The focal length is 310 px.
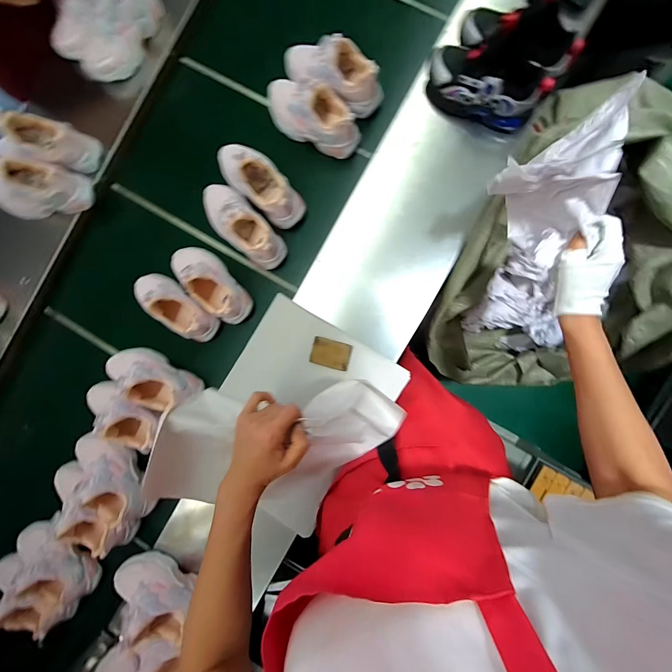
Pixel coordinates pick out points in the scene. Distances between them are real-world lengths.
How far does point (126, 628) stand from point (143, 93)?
101.8 cm

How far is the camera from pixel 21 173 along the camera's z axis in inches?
23.08

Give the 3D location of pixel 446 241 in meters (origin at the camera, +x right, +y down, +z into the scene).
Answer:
(0.213, -0.180, 0.581)

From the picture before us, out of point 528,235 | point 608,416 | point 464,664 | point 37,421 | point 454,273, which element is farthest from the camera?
point 37,421

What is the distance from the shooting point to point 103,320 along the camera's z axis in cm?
100.2

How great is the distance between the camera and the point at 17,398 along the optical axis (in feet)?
2.48

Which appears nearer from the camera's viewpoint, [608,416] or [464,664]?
[464,664]

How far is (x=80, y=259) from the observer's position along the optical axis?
0.83 meters

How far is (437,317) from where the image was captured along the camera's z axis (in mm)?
620

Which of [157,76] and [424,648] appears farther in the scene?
[157,76]

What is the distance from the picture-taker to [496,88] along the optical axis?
50.3 cm

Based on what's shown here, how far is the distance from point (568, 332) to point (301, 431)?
365 mm

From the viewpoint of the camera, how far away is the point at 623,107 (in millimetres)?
318

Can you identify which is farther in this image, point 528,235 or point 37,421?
point 37,421

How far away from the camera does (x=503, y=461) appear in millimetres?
425

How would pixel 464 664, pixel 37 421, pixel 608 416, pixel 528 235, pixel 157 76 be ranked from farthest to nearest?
1. pixel 37 421
2. pixel 157 76
3. pixel 528 235
4. pixel 608 416
5. pixel 464 664

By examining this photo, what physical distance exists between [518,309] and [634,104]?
422 mm

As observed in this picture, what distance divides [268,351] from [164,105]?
60.0 cm

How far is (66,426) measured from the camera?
2.860 ft

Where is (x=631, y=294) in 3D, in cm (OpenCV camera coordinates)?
(56.9, -7.8, 57.2)

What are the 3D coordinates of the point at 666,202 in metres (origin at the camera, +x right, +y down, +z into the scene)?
(0.519, -0.208, 0.466)

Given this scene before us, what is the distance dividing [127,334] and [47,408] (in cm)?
30.2

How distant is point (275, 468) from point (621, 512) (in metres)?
0.34
